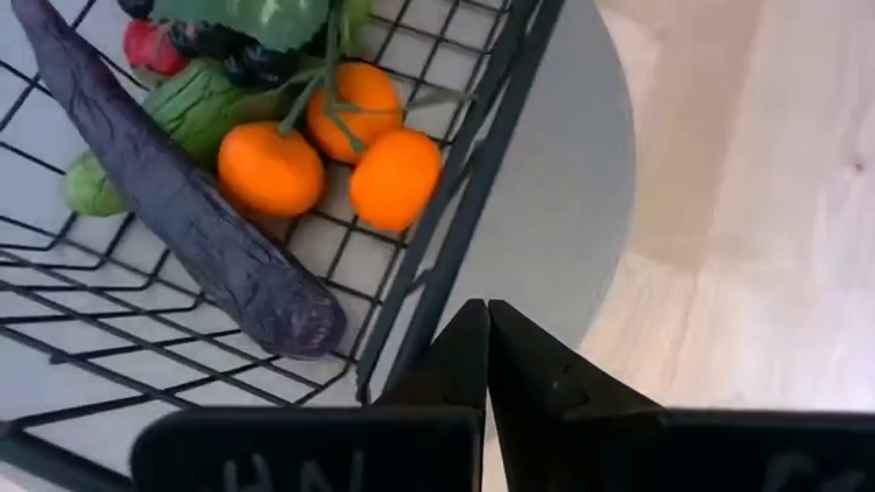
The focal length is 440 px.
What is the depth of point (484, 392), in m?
0.065
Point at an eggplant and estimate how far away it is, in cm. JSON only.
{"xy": [283, 308], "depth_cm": 16.5}
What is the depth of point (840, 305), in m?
0.215
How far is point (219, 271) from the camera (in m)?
0.165
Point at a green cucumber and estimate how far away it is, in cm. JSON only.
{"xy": [196, 104], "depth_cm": 18.3}
